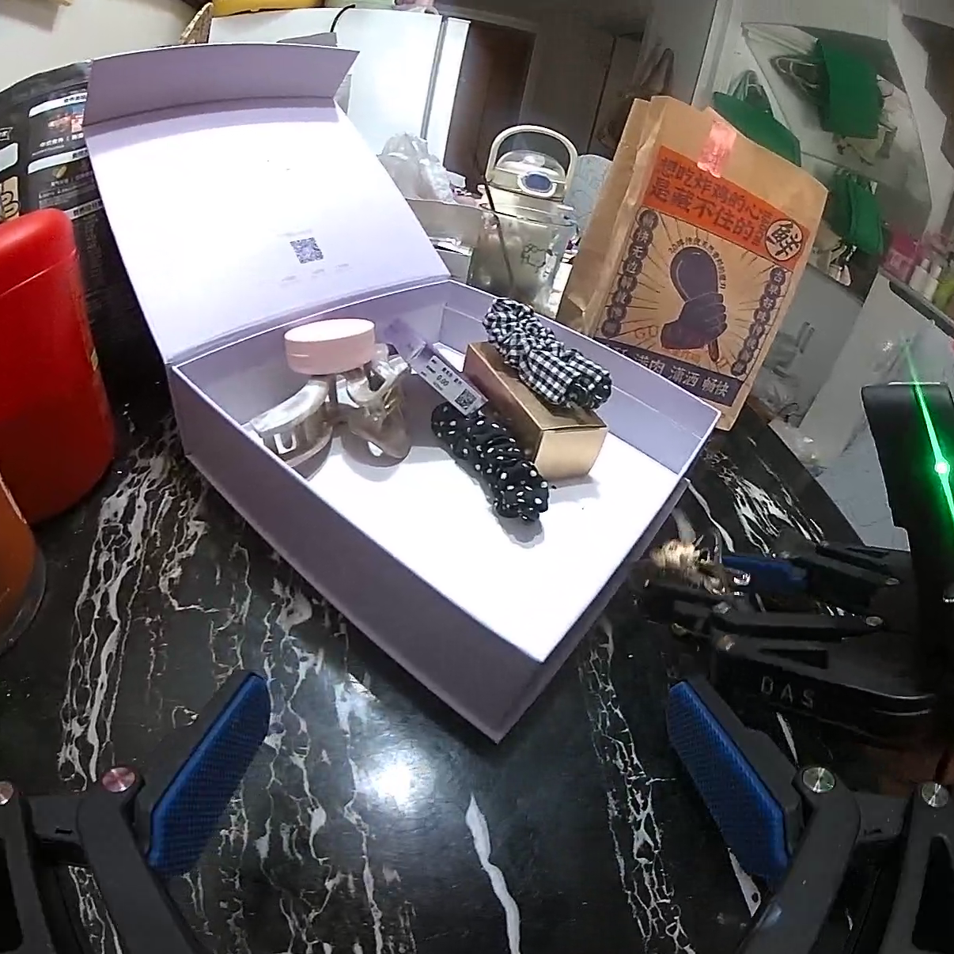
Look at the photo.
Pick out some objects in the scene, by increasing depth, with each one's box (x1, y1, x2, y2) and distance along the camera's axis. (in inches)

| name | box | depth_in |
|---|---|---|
| lavender gift box | [85, 44, 717, 740] | 9.0 |
| black patterned scrunchie | [431, 403, 550, 522] | 9.1 |
| black patterned scrunchie | [483, 299, 611, 411] | 9.5 |
| gold box | [464, 343, 608, 481] | 9.8 |
| brown paper bag | [573, 98, 826, 428] | 10.9 |
| clear plastic cup | [468, 211, 575, 312] | 16.9 |

